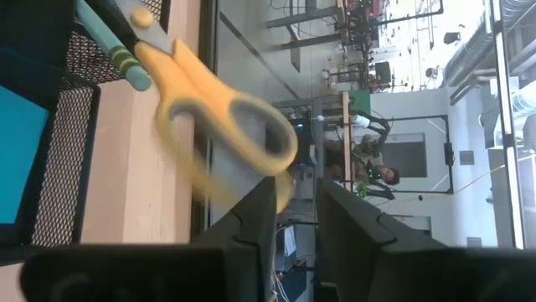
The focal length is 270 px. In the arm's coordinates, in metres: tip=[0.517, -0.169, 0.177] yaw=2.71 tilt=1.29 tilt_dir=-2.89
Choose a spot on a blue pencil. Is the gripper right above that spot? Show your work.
Blue pencil: at (126, 62)
Going straight down, the gripper lands at: (22, 207)
Error right in the picture ≈ -0.014 m, ignoring height (the point only appears right of the landing spot because of the viewpoint)
Error up in the picture ≈ 0.075 m
Picture right, in the arm's axes = (cos(yaw), sin(yaw)) = (cos(2.71), sin(2.71)) = (-0.908, 0.418)
Picture up, in the arm's axes = (-sin(yaw), cos(yaw)) = (-0.418, -0.908)
Move = error right × picture right + error up × picture up = -0.014 × (-0.908, 0.418) + 0.075 × (-0.418, -0.908) = (-0.019, -0.074) m
Target = tip + move = (0.517, -0.169) + (-0.019, -0.074) = (0.498, -0.243) m
Length of the move = √((-0.019)² + (-0.074)²) = 0.076 m
Lined up (within 0.02 m)? 0.076 ≥ 0.02, so no
